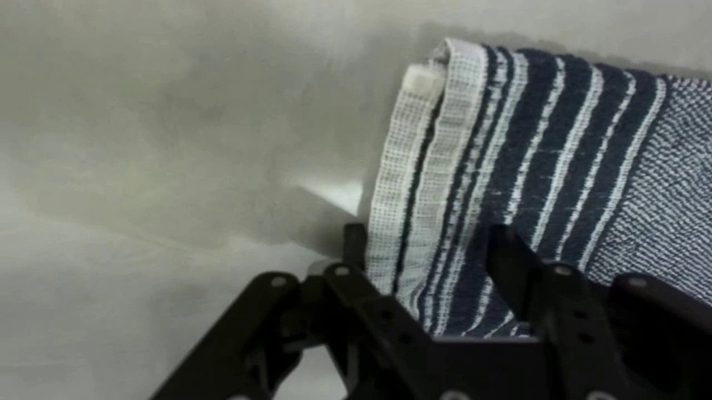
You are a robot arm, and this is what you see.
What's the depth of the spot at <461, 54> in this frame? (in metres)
0.136 m

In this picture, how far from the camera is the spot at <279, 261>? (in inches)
6.6 in

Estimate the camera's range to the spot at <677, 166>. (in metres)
0.198 m

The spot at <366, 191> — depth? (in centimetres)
16.5 cm

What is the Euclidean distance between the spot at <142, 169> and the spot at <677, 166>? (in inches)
9.2 in

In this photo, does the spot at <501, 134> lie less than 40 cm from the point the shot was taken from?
yep

